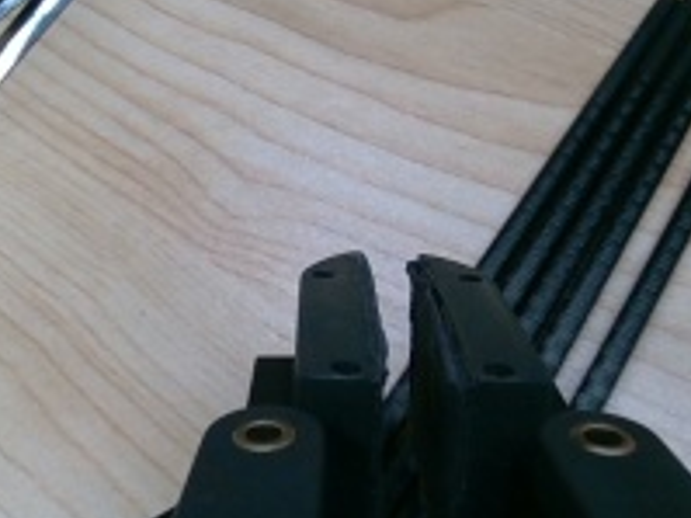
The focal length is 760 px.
Would you say the surface at (508,22) or the surface at (15,398) is farther from the camera?
Options: the surface at (15,398) | the surface at (508,22)
the surface at (508,22)
Judging from the image, how far is the surface at (508,22) from the surface at (310,255)?
Options: 16 centimetres | 7 centimetres
7 centimetres
Less than 19 centimetres from the camera: is that where the surface at (310,255) is?
Options: No | Yes
Yes
I want to know how far the surface at (348,144) is from the camera.
Options: 50 centimetres | 28 centimetres | 15 centimetres
15 centimetres
Along the viewing direction, how far away is the surface at (449,158)?
Options: 26 centimetres | 15 centimetres
15 centimetres
18 centimetres: is the surface at (553,179) farther than that from the camera?
Options: No | Yes
No
Estimate the camera's range to the surface at (366,39).
Options: 12 centimetres | 17 centimetres
17 centimetres
